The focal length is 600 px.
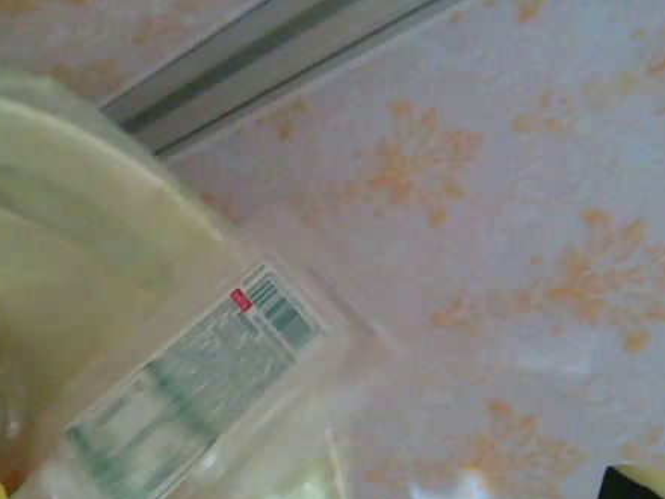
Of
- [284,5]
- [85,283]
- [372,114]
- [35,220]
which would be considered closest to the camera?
[35,220]

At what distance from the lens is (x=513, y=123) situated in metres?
0.257

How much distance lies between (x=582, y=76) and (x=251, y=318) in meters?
0.161

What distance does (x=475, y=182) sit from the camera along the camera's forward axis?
26.6 cm

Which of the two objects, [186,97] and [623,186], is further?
[186,97]

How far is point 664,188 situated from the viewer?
234 mm

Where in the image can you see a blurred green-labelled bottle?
(203, 404)

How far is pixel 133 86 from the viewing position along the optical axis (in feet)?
0.985

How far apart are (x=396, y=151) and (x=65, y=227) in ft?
0.490

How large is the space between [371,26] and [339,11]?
0.015m

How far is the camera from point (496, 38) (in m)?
0.255

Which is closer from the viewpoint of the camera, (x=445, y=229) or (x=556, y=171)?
(x=556, y=171)

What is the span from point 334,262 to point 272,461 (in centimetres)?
10.6

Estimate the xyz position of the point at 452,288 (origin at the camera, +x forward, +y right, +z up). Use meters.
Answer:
(0.277, 0.055, -0.018)

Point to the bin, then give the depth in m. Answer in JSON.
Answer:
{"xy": [44, 201], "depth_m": 0.199}

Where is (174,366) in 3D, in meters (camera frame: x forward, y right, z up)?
(0.239, -0.065, -0.048)

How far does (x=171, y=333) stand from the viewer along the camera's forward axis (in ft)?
0.785

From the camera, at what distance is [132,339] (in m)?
0.245

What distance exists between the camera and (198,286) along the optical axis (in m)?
0.227
